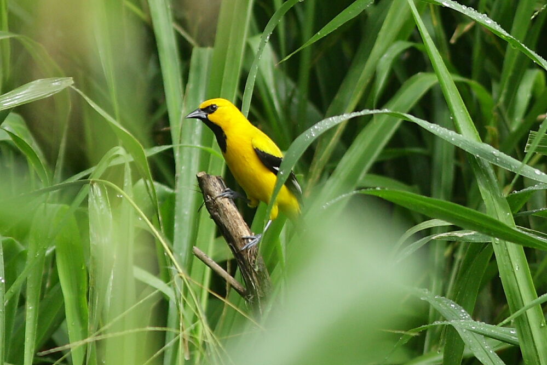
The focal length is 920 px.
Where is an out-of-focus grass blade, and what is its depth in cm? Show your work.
Position in the image: (190, 198)
Edge pixels: (179, 356), (197, 47)
Apparent size = √((197 − 179)² + (356 − 47)²) = 310 px
Real size ≈ 38.9 cm
Distance = focal length × real size / apparent size = 920 × 38.9 / 310 = 115.4 cm
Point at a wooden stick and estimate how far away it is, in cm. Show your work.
Position in the image: (235, 238)
Edge pixels: (205, 172), (262, 308)
Apparent size = √((262 − 205)² + (308 − 172)²) = 147 px
Real size ≈ 17.1 cm
Distance = focal length × real size / apparent size = 920 × 17.1 / 147 = 107.0 cm
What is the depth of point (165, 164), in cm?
146.3
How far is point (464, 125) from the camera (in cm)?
89.5
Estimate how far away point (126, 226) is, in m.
0.98
